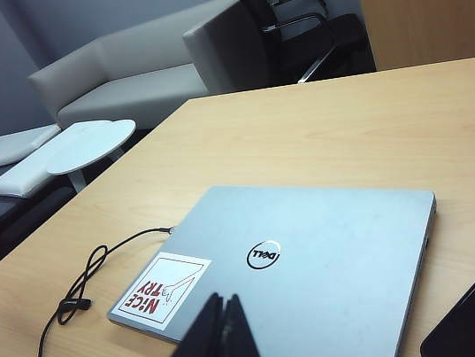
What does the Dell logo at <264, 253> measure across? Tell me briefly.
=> 0.040 meters or so.
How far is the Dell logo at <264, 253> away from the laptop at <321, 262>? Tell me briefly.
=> approx 0.071 meters
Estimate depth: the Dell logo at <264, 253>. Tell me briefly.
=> 0.447 meters from the camera.
